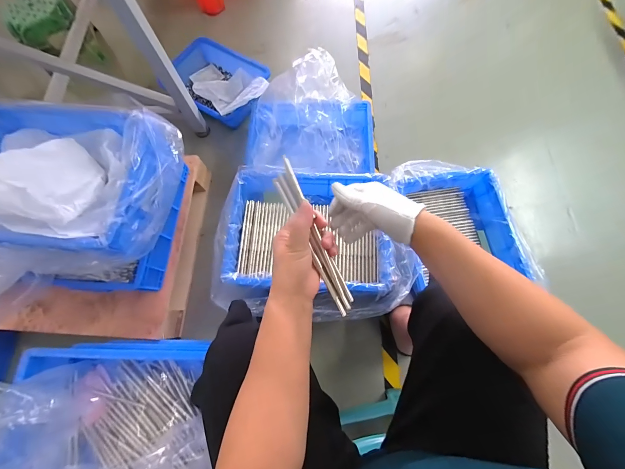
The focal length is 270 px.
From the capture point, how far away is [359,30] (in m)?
1.219

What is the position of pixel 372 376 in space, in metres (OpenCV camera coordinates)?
(0.168, 0.401, 0.758)

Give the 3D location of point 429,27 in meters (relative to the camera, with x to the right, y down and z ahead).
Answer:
(0.514, -0.907, 1.173)

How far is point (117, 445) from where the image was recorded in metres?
0.535

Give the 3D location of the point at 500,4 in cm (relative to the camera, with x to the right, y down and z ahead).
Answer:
(86.9, -106.2, 123.7)

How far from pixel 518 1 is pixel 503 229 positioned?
115.5 centimetres

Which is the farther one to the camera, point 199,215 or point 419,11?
point 419,11

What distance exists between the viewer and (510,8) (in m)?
1.210

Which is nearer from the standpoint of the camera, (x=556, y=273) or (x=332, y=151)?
(x=332, y=151)

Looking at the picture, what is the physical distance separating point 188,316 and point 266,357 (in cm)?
61.6

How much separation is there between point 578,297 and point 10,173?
1.682m

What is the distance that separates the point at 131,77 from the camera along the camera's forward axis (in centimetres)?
134.8

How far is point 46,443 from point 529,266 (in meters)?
1.153

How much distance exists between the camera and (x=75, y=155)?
580 mm

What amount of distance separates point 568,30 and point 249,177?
1.488 m

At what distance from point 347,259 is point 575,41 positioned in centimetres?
139.6

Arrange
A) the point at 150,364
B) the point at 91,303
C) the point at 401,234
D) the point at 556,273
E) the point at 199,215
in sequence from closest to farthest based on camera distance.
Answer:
the point at 401,234 → the point at 150,364 → the point at 91,303 → the point at 199,215 → the point at 556,273

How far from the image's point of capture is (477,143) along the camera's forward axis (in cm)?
112.4

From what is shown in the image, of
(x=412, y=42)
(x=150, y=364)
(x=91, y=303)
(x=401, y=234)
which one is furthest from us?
(x=412, y=42)

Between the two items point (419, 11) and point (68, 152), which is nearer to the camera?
point (68, 152)

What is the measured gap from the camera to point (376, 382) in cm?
75.2

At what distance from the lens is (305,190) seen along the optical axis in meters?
0.736

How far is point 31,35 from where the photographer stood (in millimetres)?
964
